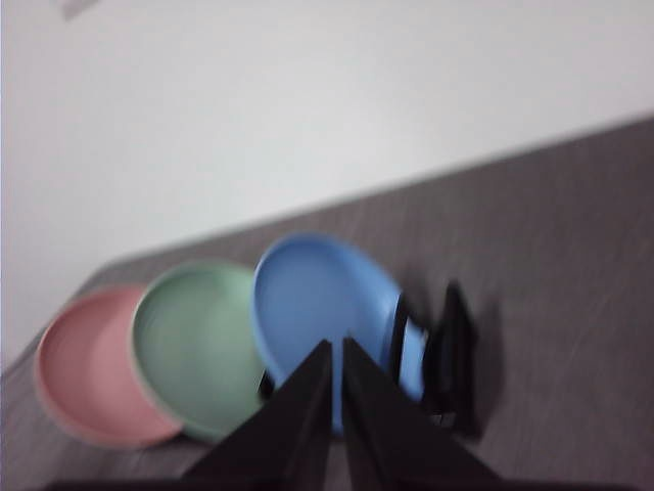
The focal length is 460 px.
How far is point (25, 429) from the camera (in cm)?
66.8
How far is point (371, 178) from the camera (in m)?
0.79
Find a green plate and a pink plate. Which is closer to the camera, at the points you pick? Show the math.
Green plate: at (198, 365), depth ≈ 46.0 cm
Pink plate: at (89, 389), depth ≈ 52.0 cm
Comparison: 46.0 < 52.0
Answer: green plate
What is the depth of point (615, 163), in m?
0.59
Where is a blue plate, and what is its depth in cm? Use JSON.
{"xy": [321, 291], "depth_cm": 45.6}
